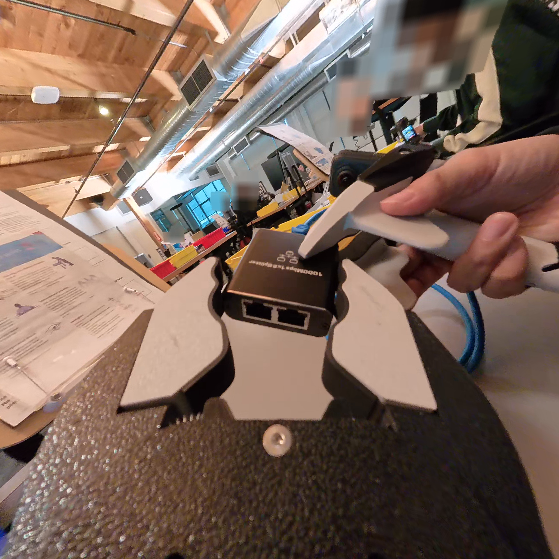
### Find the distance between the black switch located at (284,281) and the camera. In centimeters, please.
About 12 centimeters

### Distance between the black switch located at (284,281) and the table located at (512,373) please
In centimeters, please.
About 19 centimeters

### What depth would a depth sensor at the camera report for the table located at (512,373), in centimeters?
About 17 centimeters

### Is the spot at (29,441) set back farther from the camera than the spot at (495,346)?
Yes

